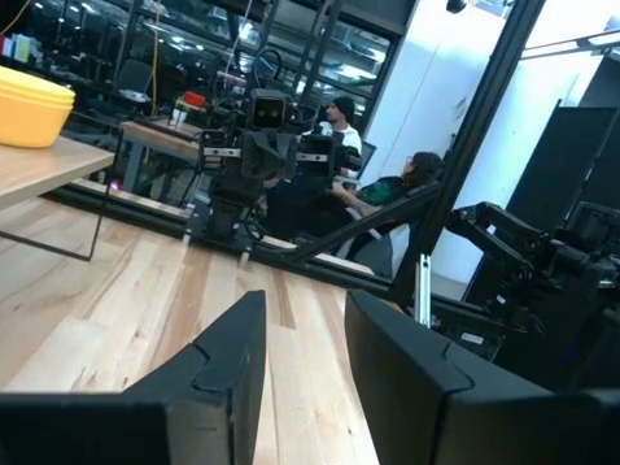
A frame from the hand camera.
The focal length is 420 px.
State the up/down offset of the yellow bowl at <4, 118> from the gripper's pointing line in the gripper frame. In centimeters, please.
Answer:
up 2.9cm
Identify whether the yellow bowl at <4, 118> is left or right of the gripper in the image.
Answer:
left
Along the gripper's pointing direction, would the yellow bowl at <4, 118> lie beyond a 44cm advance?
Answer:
no
